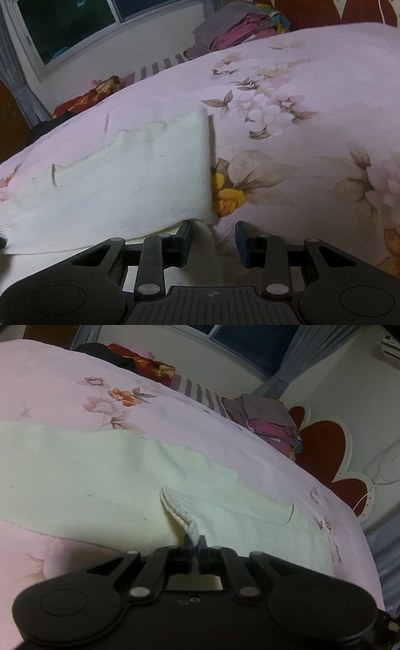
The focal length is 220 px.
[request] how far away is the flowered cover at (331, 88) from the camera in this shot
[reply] The flowered cover at (331, 88) sits about 24.5 cm away.
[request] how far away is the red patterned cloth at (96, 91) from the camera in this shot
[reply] The red patterned cloth at (96, 91) sits about 121.4 cm away.
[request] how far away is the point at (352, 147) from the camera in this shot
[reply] The point at (352, 147) sits about 17.0 cm away.
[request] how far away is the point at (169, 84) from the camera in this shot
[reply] The point at (169, 84) sits about 39.6 cm away.
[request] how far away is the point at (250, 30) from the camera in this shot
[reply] The point at (250, 30) sits about 105.2 cm away.
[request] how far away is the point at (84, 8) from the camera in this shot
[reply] The point at (84, 8) sits about 129.9 cm away.
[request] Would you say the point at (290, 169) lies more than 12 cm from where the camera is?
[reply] Yes.
